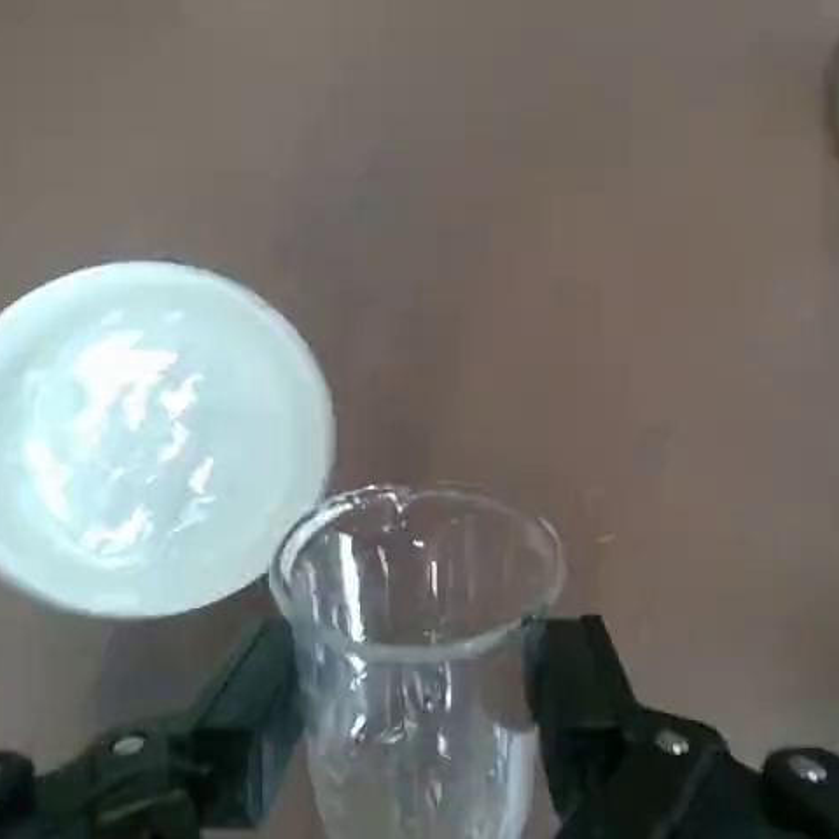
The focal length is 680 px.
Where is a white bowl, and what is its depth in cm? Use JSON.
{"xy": [137, 418], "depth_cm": 25.0}
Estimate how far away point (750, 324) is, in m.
0.38
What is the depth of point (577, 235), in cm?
33.9
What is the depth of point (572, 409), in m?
0.34
